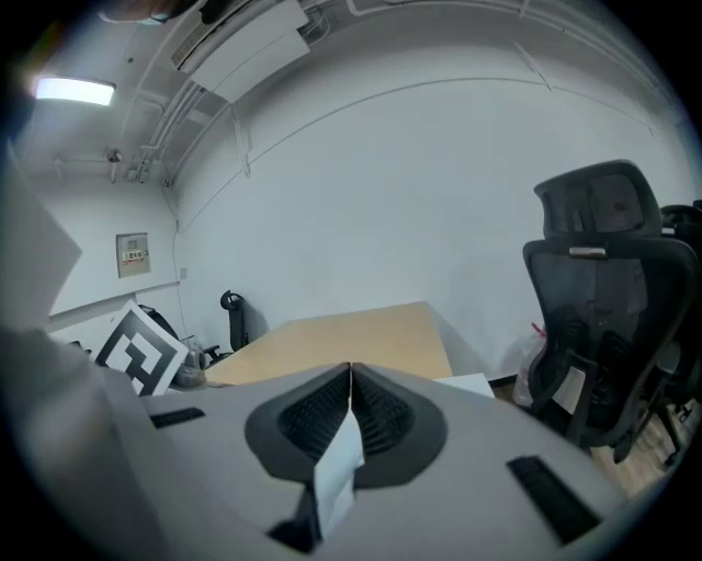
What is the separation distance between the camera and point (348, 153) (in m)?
0.873

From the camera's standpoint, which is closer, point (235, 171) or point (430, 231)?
point (430, 231)

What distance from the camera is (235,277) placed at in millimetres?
1310

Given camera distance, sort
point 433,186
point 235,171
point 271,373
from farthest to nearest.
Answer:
point 235,171, point 433,186, point 271,373

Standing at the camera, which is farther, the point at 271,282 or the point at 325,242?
the point at 271,282

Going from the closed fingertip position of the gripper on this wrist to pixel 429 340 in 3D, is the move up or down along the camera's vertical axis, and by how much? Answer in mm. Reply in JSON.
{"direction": "down", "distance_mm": 155}

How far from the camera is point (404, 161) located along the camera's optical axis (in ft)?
2.617

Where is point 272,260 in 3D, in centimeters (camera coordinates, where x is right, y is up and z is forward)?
(-60.0, 14.1, 115.1)

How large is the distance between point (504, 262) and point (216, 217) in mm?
2282

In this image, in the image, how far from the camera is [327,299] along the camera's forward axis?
1.077m

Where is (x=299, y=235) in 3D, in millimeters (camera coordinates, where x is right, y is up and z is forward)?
(-356, 295, 1053)

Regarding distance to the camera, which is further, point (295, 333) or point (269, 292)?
point (269, 292)

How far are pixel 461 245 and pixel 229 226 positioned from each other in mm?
1766

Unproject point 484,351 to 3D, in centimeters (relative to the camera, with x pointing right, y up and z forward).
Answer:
(80.8, -44.6, 82.0)

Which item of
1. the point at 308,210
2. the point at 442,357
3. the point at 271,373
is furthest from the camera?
the point at 308,210

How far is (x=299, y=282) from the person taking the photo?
111.4 centimetres

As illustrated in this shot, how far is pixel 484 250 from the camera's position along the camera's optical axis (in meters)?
0.757

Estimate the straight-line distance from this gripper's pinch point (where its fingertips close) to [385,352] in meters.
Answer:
0.471

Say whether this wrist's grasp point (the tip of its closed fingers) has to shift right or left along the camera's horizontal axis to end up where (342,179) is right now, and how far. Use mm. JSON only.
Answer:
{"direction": "left", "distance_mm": 58}

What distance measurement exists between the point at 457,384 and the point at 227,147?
2.246m

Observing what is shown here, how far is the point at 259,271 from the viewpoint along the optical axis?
120.8cm

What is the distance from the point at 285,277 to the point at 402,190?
3.117 feet

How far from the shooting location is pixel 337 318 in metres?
1.000

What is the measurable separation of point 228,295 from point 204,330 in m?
1.158

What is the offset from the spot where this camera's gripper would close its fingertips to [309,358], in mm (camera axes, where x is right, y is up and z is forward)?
(-160, -252, 480)

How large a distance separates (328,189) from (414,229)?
1.878 feet

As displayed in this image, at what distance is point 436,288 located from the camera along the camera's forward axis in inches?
34.27
